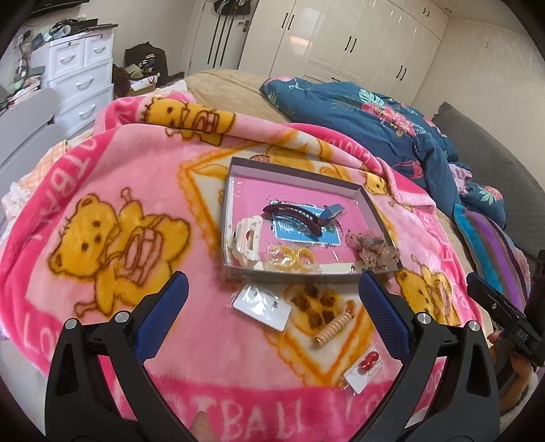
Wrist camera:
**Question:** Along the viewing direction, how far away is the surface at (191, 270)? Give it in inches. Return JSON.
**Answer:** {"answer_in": 9.7}

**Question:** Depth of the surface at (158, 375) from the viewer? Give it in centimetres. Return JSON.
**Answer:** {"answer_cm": 14.0}

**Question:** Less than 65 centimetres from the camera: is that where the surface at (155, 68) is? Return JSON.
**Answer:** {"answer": false}

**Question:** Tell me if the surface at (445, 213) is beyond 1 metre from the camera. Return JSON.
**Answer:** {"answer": false}

